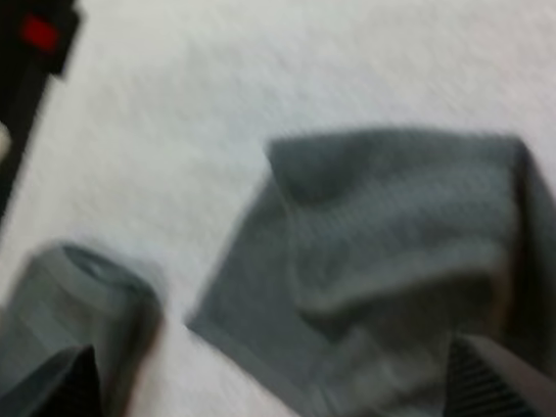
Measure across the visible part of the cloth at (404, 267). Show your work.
Actual size ≈ 18.7 cm
Edge pixels: (292, 408), (509, 137)
Size in pixels = √((509 − 292)² + (408 − 137)²) = 347 px
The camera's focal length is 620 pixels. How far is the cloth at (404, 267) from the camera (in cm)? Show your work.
Distance from the camera = focal length × actual size ÷ size in pixels = 620 × 18.7 ÷ 347 = 33.4 cm
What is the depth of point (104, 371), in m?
0.401
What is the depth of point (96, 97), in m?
0.547
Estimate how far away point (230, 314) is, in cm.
40.0
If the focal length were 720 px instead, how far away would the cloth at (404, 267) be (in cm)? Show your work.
Distance from the camera = focal length × actual size ÷ size in pixels = 720 × 18.7 ÷ 347 = 38.8 cm
